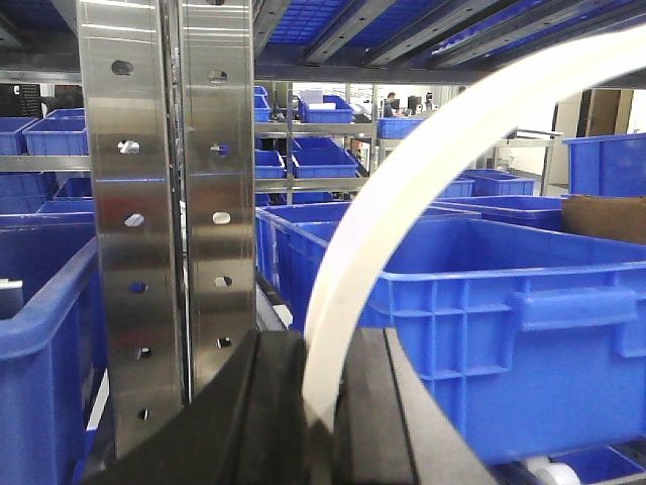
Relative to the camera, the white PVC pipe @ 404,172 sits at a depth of 0.089 metres.
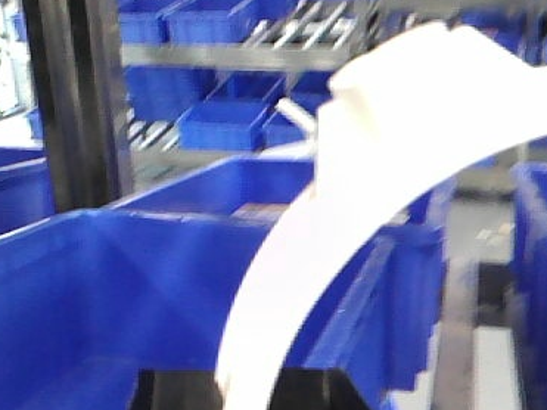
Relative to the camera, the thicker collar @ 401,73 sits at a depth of 0.115 metres.
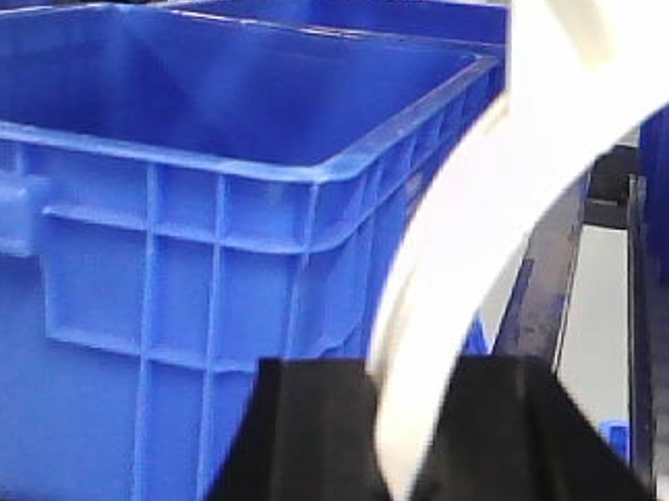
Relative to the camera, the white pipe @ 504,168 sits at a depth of 0.101 metres.
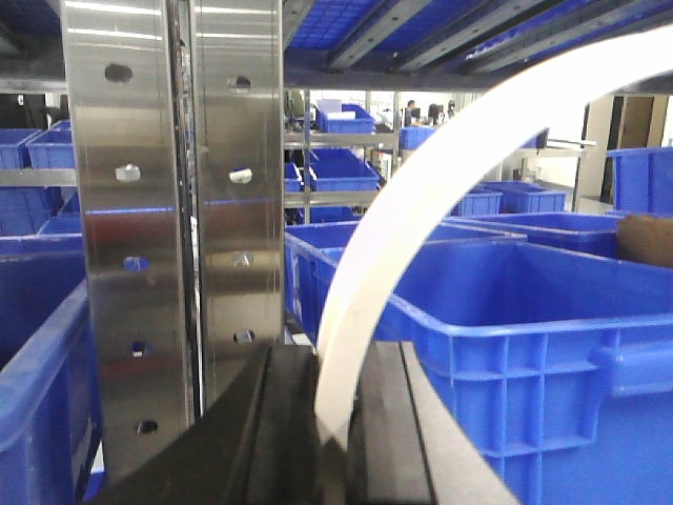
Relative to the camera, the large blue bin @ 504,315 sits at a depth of 0.766 metres.
